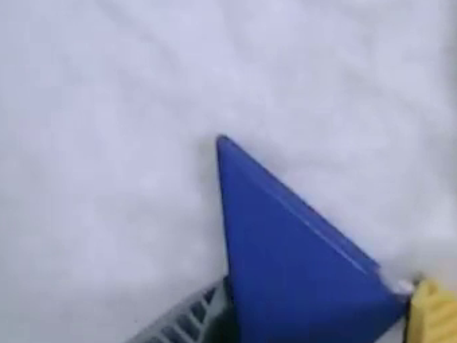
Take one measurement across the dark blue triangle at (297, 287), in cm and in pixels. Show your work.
Physical size ≈ 2.9 cm
Endpoints: (229, 296), (381, 277)
Size in the image = √((381 - 229)² + (296 - 277)²) = 153 px
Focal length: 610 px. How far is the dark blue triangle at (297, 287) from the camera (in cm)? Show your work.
Distance = focal length × physical size / size in the image = 610 × 2.9 / 153 = 11.6 cm
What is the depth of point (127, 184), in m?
0.116
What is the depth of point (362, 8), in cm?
10.3
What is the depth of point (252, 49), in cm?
10.6
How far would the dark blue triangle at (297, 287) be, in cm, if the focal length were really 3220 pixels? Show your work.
Distance = focal length × physical size / size in the image = 3220 × 2.9 / 153 = 61.0 cm
